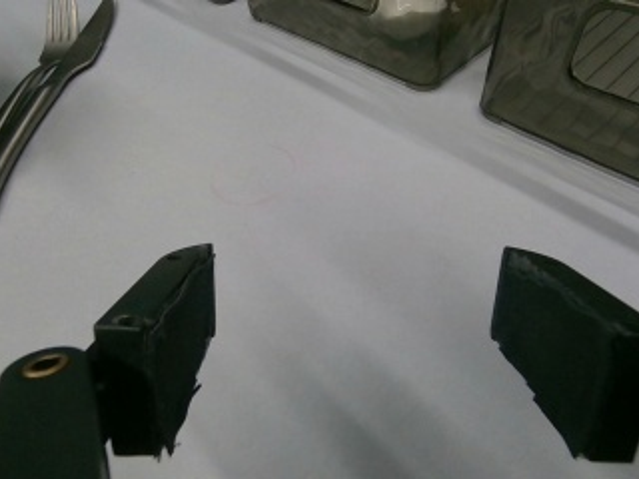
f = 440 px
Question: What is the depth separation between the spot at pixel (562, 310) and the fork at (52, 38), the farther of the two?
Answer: 22 centimetres.

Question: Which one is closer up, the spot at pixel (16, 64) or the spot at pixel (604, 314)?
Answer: The spot at pixel (604, 314).

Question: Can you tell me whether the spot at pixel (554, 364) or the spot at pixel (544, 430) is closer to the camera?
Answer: The spot at pixel (554, 364).

